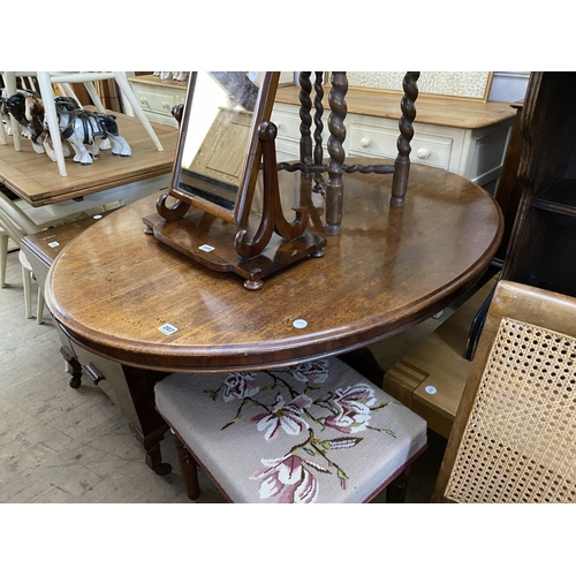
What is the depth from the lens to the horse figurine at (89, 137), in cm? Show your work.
Edges: (56, 104), (131, 155)
Actual size across the view ≈ 37.2 cm
Size in pixels = √((131 − 56)² + (155 − 104)²) = 91 px
Focal length ≈ 440 px
Depth = focal length × actual size ÷ size in pixels = 440 × 37.2 ÷ 91 = 179.9 cm
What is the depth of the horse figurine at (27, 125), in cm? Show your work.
Edges: (0, 96), (45, 151)
Actual size across the view ≈ 30.4 cm
Size in pixels = √((45 − 0)² + (151 − 96)²) = 71 px
Depth = focal length × actual size ÷ size in pixels = 440 × 30.4 ÷ 71 = 188.4 cm
